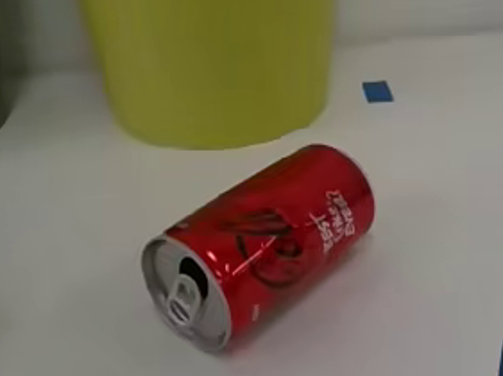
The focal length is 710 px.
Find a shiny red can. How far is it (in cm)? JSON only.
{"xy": [226, 267], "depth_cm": 27.4}
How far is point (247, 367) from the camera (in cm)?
28.9
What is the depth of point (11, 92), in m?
0.58
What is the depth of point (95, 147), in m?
0.48
